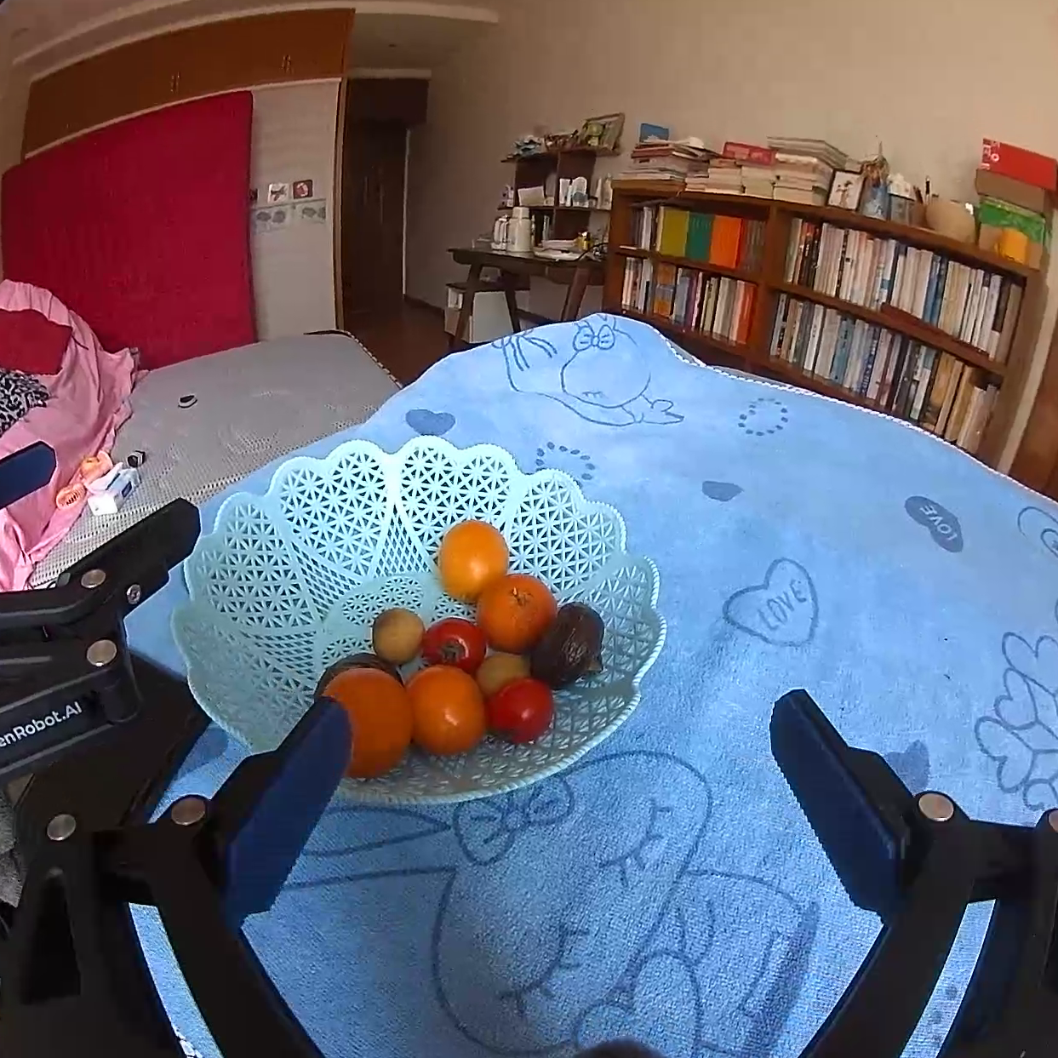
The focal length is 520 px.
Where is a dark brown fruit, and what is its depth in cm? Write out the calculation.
Location: (569, 643)
Edges: (545, 629), (599, 669)
Span in pixels = √((599 − 545)² + (669 − 629)²) = 67 px
Real span ≈ 2.8 cm
Distance from the camera = focal length × real span ÷ span in pixels = 520 × 2.8 ÷ 67 = 21.7 cm
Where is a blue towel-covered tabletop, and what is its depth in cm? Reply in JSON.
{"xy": [865, 533], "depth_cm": 36.1}
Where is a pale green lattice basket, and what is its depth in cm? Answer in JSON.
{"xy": [328, 516], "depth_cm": 27.4}
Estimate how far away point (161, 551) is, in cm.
11.2
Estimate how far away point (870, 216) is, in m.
1.021
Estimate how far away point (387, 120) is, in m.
3.783
